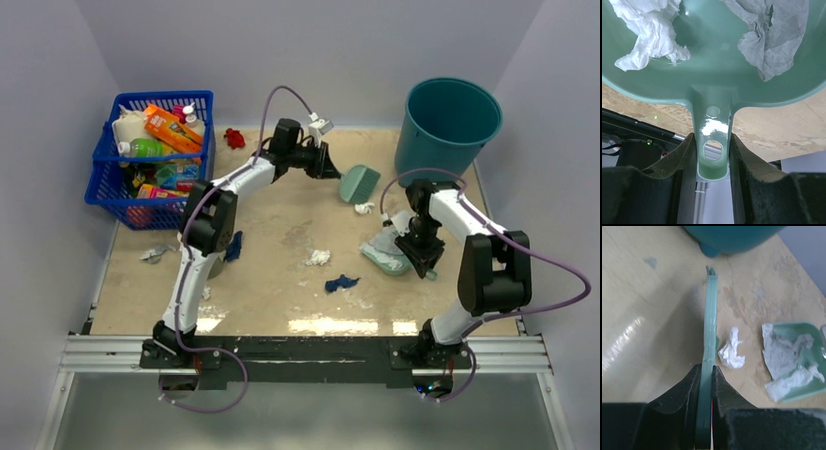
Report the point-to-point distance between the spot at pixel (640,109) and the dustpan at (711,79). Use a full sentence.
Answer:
The estimated distance from the dustpan at (711,79) to the spot at pixel (640,109) is 0.151 m.
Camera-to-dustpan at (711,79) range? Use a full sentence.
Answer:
The dustpan at (711,79) lies at roughly 0.119 m from the camera.
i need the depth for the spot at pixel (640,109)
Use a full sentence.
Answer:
From the lens, the spot at pixel (640,109) is about 0.237 m away.
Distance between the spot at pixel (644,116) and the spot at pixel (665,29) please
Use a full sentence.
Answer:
The spot at pixel (644,116) and the spot at pixel (665,29) sit about 0.183 m from each other.
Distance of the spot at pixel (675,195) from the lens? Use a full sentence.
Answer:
The spot at pixel (675,195) is at a depth of 0.055 m.
